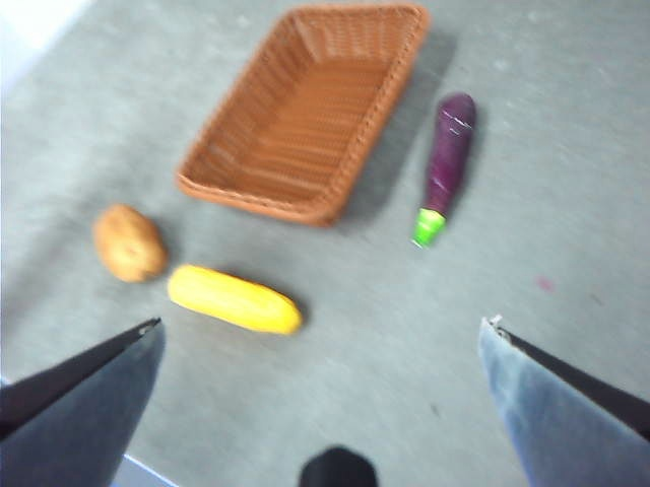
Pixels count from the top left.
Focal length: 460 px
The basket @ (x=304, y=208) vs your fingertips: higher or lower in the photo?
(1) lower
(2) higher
2

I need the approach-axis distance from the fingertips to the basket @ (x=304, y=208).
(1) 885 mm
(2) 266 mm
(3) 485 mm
2

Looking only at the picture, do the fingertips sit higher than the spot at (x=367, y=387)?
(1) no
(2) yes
2

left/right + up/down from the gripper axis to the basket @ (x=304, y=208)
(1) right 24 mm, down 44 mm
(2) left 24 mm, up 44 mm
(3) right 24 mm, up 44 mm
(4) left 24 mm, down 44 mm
4

